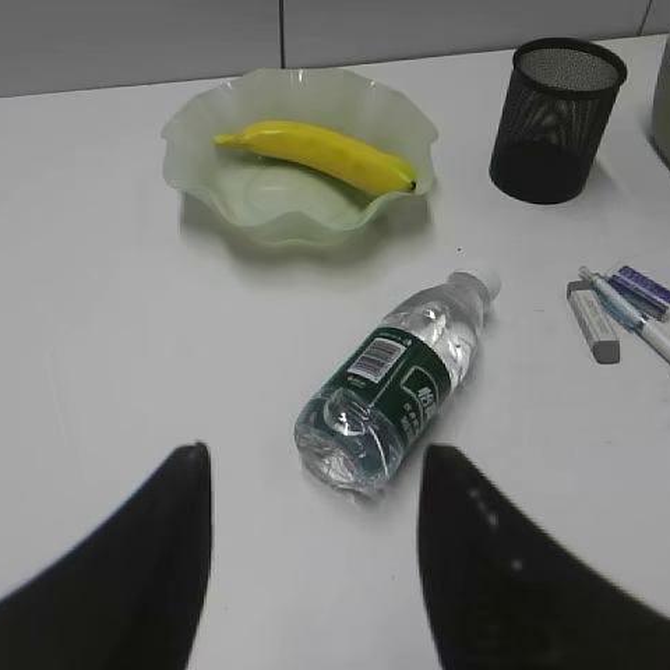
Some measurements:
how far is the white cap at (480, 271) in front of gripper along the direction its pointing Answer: 34 centimetres
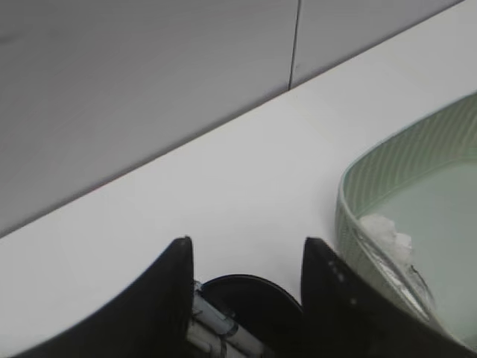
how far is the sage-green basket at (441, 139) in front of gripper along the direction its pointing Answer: 22 centimetres
